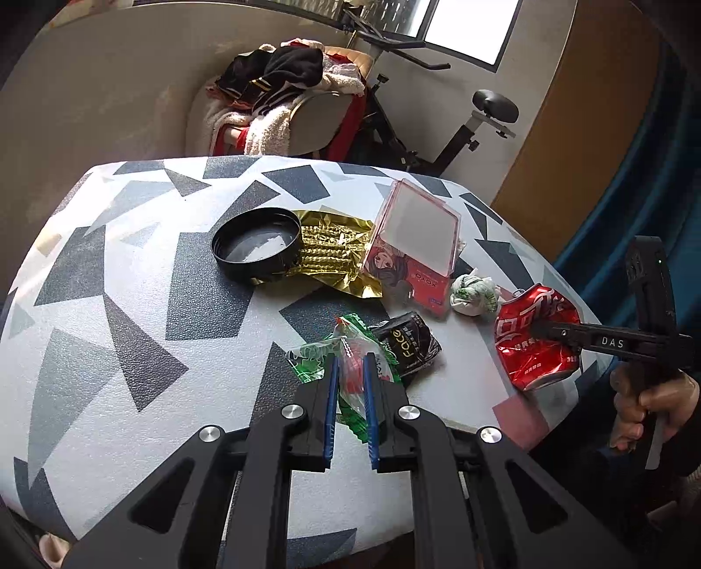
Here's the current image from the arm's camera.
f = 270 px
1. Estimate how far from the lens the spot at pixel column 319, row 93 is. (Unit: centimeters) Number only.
67.1
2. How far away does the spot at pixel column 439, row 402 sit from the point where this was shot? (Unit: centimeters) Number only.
20.7
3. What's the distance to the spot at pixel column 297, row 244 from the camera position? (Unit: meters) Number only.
0.246
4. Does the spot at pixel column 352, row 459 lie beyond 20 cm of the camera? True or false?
False.
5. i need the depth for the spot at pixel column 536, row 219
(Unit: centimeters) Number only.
64.9
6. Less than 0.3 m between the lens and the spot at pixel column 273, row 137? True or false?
False.
